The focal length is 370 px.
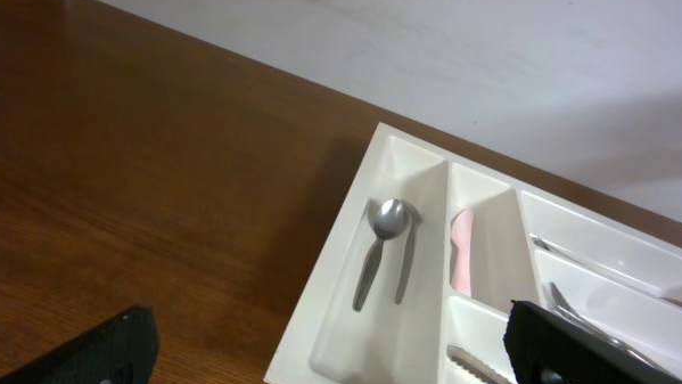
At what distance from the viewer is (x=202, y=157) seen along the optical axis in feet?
1.23

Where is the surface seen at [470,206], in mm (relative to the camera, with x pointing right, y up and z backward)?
(149, -17, -428)

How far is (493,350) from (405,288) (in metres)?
0.08

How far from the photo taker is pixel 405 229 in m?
0.37

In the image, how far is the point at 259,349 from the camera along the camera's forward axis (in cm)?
24.3

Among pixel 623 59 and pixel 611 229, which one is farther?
pixel 623 59

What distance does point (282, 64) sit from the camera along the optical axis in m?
0.59

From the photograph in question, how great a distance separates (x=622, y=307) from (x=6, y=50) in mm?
706

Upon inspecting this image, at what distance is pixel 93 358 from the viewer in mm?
71

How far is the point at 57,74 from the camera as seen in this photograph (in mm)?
407

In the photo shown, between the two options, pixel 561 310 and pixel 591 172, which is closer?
pixel 561 310

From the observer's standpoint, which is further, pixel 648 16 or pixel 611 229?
pixel 648 16

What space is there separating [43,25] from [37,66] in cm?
12.3

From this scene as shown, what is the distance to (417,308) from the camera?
0.27 metres

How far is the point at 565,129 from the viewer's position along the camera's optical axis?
22.25 inches

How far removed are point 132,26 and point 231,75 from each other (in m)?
0.19

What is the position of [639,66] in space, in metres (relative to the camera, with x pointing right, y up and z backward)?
(0.402, 0.169, -0.500)
